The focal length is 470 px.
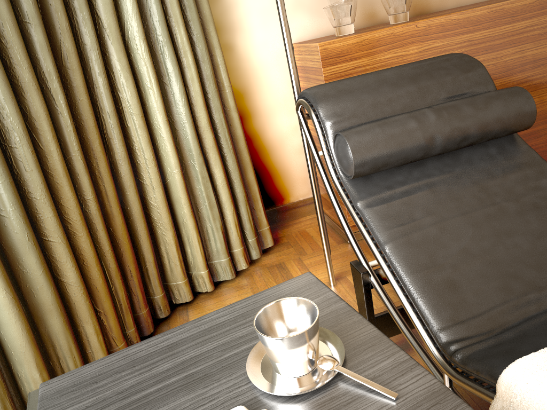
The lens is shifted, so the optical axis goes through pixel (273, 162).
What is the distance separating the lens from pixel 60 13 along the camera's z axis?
4.66 ft

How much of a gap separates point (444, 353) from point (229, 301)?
1.06 meters

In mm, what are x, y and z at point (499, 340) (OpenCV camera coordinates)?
(442, 348, 923)

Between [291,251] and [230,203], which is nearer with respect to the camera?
[230,203]

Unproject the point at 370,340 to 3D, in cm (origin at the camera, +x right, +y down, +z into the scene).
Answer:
(15, 27, 72)

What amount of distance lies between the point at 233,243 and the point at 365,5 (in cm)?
133

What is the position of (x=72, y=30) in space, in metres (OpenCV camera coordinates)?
(-0.64, -0.42, 1.51)

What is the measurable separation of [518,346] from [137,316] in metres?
1.28

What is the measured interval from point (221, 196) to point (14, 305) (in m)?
0.92

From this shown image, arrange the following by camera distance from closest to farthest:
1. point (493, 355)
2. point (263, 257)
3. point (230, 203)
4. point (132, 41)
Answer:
point (493, 355)
point (132, 41)
point (230, 203)
point (263, 257)

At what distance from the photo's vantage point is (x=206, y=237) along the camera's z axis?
196 centimetres

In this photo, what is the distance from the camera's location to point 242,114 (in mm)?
2319

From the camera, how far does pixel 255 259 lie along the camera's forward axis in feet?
6.97

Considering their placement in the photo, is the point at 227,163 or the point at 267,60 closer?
the point at 227,163

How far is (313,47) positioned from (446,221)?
1.02 meters

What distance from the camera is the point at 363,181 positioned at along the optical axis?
50.5 inches

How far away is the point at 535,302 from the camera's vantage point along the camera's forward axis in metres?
1.02

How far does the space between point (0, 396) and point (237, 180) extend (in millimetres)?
1130

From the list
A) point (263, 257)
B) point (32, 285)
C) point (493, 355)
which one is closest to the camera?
point (493, 355)

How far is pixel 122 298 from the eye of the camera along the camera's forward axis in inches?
62.4

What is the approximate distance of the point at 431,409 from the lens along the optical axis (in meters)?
0.58

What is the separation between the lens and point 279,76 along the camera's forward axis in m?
2.32

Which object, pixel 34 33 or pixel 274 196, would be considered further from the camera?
pixel 274 196
